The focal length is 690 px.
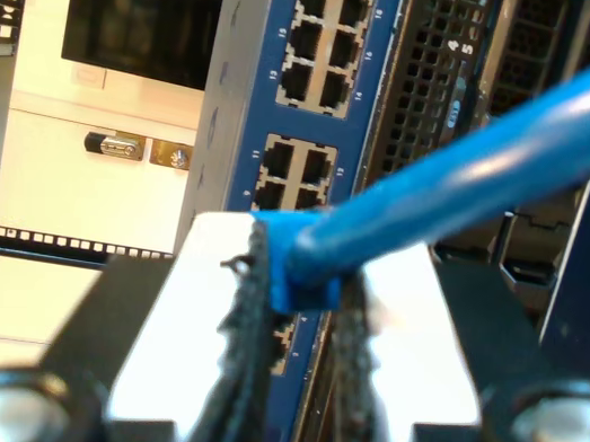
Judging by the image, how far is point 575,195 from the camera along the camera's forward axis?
0.257 m

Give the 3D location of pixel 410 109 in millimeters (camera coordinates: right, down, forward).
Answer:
(40, -39, 238)

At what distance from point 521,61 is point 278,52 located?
8.4 centimetres

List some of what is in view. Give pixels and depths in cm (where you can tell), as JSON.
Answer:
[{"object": "cable", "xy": [486, 162]}, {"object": "switch", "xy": [293, 90], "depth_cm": 24.1}]

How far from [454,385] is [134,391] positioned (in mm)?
32

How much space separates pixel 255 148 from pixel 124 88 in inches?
104.70

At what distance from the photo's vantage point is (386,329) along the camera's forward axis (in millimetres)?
78

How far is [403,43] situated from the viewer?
23.2 cm

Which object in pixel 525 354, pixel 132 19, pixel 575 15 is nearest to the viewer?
pixel 525 354

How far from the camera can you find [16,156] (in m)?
2.801

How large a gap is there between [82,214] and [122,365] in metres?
2.922

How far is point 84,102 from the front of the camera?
2753 millimetres

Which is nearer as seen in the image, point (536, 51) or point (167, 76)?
point (536, 51)

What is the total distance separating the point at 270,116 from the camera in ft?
0.792

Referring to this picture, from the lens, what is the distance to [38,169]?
2.824 metres

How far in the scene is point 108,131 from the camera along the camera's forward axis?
111.47 inches

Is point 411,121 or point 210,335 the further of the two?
point 411,121

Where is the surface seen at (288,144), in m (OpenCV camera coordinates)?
(-0.002, -0.027, 0.244)
